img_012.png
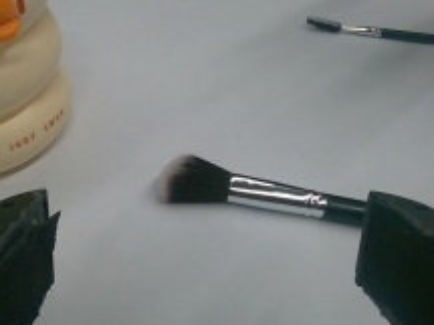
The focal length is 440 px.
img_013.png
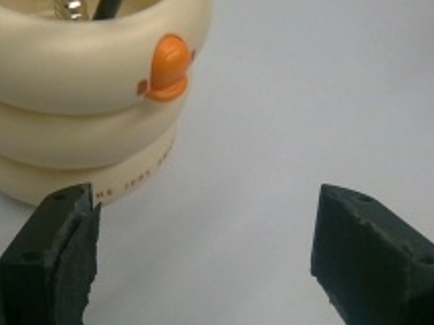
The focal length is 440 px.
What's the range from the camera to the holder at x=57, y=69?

4.9 inches

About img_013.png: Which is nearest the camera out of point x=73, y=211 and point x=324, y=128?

Point x=73, y=211

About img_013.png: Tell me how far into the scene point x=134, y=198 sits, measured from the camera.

8.3 inches

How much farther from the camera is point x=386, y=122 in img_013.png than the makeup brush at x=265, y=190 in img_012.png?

2.7 inches

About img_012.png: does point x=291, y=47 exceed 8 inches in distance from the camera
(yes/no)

Yes

